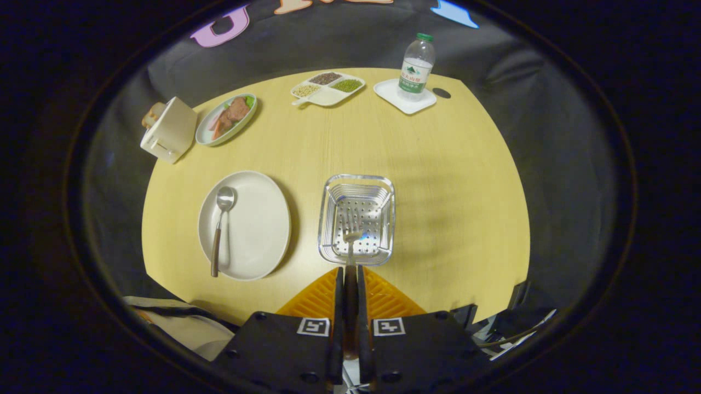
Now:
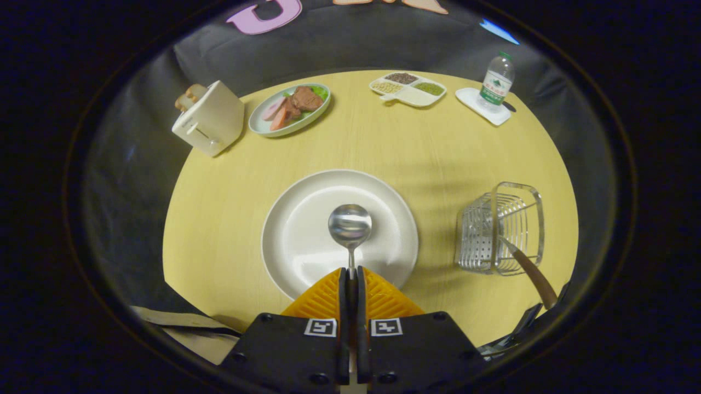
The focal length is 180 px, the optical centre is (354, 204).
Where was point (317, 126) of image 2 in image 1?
[244, 133]
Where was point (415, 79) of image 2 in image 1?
[337, 77]
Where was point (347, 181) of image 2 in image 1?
[252, 181]
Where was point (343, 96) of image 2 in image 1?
[269, 102]
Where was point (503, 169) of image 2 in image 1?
[403, 159]
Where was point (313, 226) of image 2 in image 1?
[232, 218]
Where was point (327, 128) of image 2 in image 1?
[250, 135]
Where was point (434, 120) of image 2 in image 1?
[339, 117]
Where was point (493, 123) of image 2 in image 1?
[405, 112]
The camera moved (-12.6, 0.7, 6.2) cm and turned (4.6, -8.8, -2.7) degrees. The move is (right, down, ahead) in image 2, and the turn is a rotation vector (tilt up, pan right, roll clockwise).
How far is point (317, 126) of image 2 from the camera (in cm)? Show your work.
Same point in image 1: (244, 133)
Lens distortion: too large to triangulate
Depth ≈ 33.1 cm
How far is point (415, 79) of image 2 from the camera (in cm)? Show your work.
Same point in image 1: (337, 77)
Lens distortion: too large to triangulate
Depth ≈ 33.6 cm
